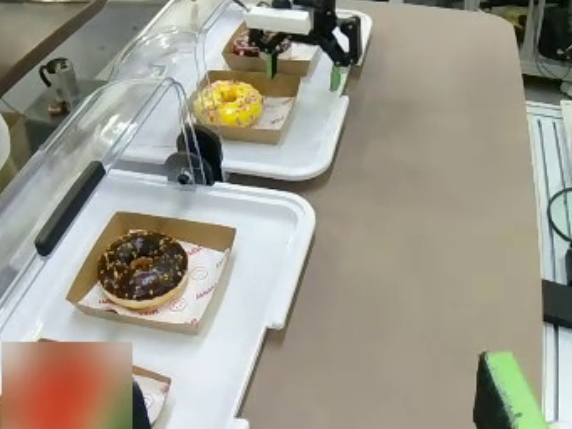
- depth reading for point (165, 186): 70.5 cm
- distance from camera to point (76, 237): 64.5 cm
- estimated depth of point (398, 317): 60.6 cm
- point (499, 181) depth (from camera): 77.5 cm
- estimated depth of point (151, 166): 75.0 cm
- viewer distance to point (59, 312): 56.8 cm
